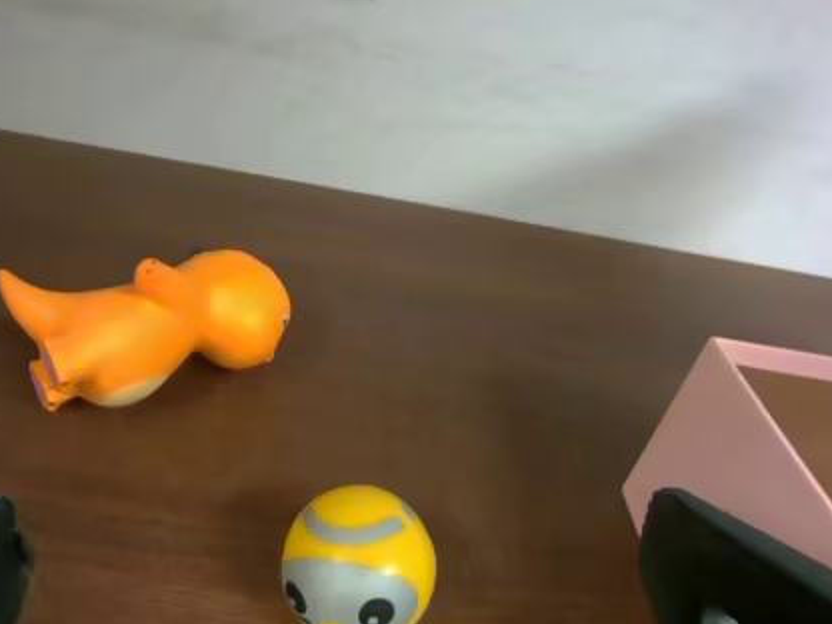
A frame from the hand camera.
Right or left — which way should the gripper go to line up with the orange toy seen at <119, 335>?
Left.
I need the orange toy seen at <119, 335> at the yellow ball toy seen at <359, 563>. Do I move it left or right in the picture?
Right.
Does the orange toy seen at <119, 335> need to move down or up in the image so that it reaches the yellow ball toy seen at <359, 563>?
Down.
